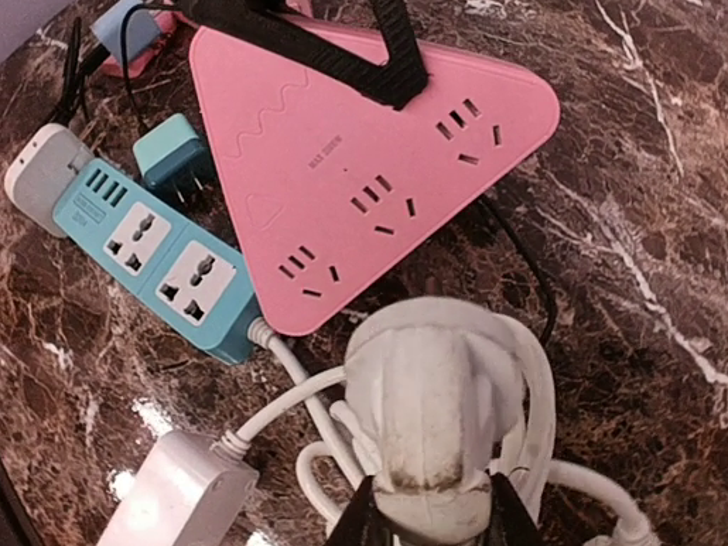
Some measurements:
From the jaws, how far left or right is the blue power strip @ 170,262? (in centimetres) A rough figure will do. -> 13 centimetres to the left
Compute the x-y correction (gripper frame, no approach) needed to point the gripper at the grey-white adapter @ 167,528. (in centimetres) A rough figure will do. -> 11 centimetres to the left and 7 centimetres down
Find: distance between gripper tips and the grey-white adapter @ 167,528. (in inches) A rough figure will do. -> 5 inches
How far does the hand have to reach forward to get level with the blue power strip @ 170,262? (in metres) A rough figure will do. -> 0.13 metres
